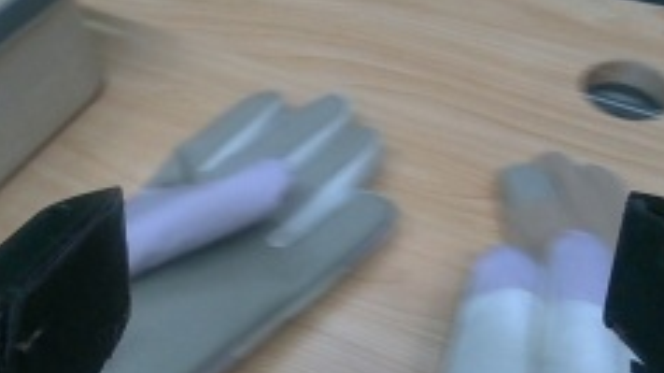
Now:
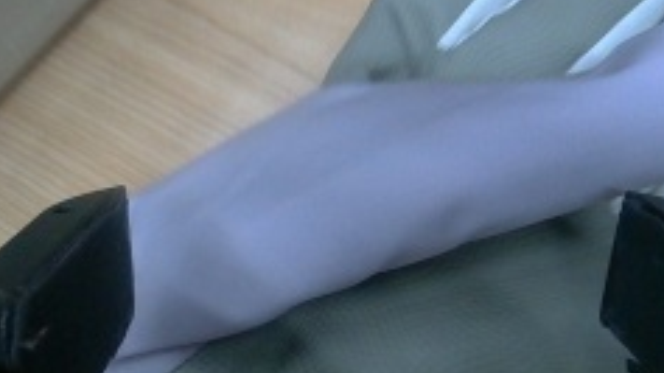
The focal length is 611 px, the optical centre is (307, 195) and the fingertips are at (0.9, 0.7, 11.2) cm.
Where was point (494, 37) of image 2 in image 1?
[226, 165]
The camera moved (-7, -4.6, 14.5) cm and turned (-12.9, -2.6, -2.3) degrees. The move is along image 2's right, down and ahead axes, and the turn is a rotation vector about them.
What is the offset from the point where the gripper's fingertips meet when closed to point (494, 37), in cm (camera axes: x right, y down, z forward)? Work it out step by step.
Same point in image 1: (226, 165)
Lens distortion: small
With the camera's turn undone = (226, 165) rotated by (12.9, 2.6, 2.3) degrees = (256, 21)
Shift in x = 256 - 494 = -238 px
Pixels from centre = 256 - 307 = -51 px
Depth = (focal length · move right - pixels from centre · move ahead) / shift = (611 · (-7) - (-51) · 14.5) / (-238) = (-4277 - (-739.5)) / (-238) = -3537.5 / (-238) = 14.9 cm
Right of the camera = (x - centre x) · depth / focal length = (494 - 307) · 14.9 / 611 = 4.6 cm
Down from the camera = (y - centre y) · depth / focal length = (37 - 195) · 14.9 / 611 = -3.9 cm
From the fingertips = (right, down, depth) - fingertips = (4.6, -3.9, 14.9) - (0.9, 0.7, 11.2) = (3.7, -4.6, 3.7) cm
Would the fingertips close on that exact spot? no
